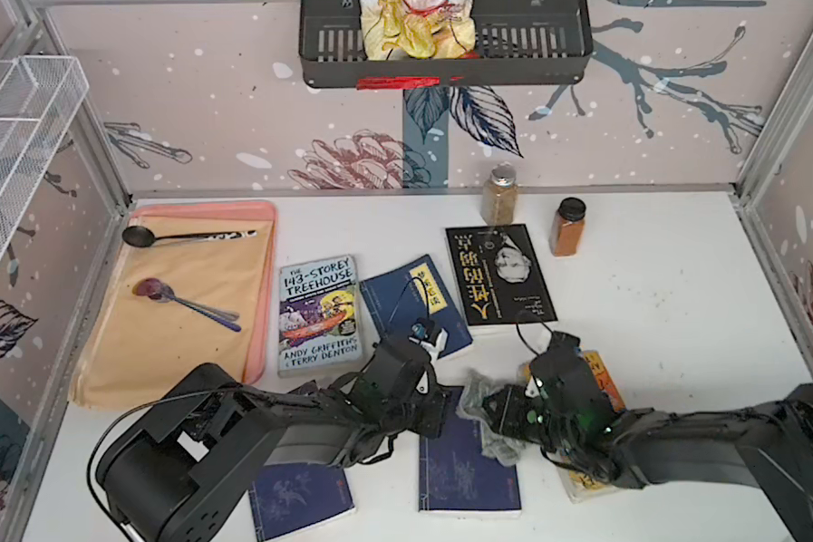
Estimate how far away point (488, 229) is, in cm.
117.6
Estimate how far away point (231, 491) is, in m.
0.490
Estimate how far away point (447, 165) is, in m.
1.248
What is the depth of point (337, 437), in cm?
65.4
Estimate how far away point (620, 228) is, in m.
1.230
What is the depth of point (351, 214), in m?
1.204
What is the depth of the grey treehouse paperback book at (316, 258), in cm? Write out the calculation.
Edges: (278, 263), (353, 252)
Real span ≈ 12.7 cm
Apparent span = √((353 − 278)² + (263 − 252)²) = 76 px
Focal length ≈ 660 px
Distance from the camera = focal length × real span / apparent span = 660 × 12.7 / 76 = 110.3 cm
